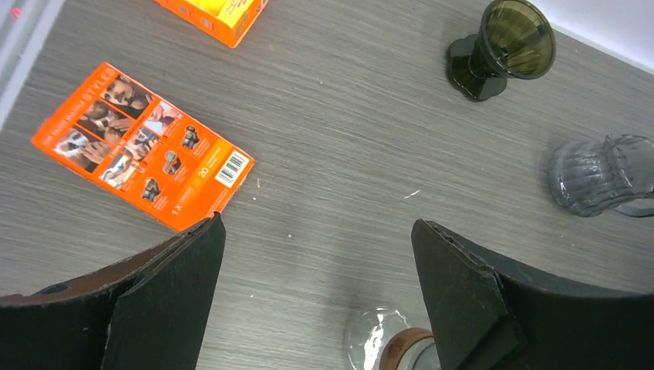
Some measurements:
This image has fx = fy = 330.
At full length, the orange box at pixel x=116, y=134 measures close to 17.8 cm.
